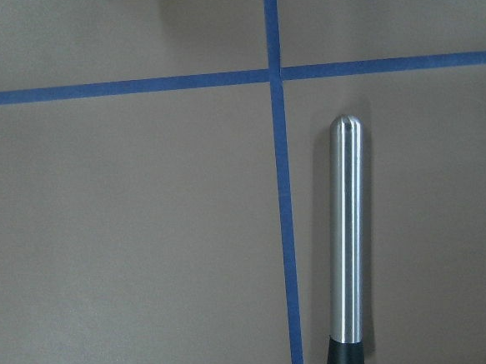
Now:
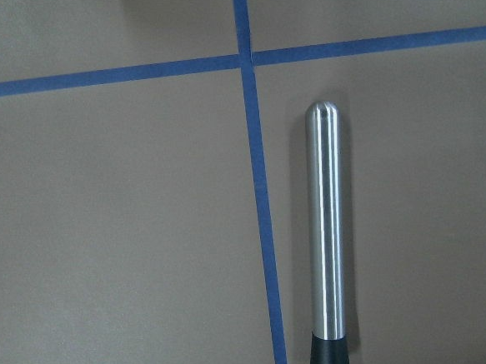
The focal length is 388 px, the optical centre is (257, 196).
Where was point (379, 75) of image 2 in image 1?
[400, 92]
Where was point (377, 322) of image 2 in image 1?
[391, 328]
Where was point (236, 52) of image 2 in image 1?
[266, 66]
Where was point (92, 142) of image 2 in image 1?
[127, 147]
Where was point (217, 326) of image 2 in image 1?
[237, 327]
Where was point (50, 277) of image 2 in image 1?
[79, 276]
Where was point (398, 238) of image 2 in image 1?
[414, 247]
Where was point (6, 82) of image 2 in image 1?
[47, 88]
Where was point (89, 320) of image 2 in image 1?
[114, 318]
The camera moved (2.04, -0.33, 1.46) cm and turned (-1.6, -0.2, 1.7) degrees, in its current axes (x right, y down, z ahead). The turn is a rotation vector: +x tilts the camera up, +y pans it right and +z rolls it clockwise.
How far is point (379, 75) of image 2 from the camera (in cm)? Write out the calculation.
Match in image 1: (400, 92)
Lens distortion: small
Corrected for the turn = (400, 92) rotated by (1.6, 0.2, -1.7) degrees = (399, 76)
Disparity in x = 399 - 379 = 20 px
Pixels from centre = 399 - 257 = 142 px
Depth = (focal length × move right - pixels from centre × move ahead) / disparity = (388 × 2.04 - 142 × 1.46) / 20 = (791.52 - 207.32) / 20 = 584.2 / 20 = 29.2 cm
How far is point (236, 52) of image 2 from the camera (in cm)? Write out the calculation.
Match in image 1: (266, 66)
Lens distortion: small
Corrected for the turn = (266, 66) rotated by (1.6, 0.2, -1.7) degrees = (263, 54)
Disparity in x = 263 - 236 = 27 px
Pixels from centre = 263 - 257 = 6 px
Depth = (focal length × move right - pixels from centre × move ahead) / disparity = (388 × 2.04 - 6 × 1.46) / 27 = (791.52 - 8.76) / 27 = 782.76 / 27 = 29.0 cm
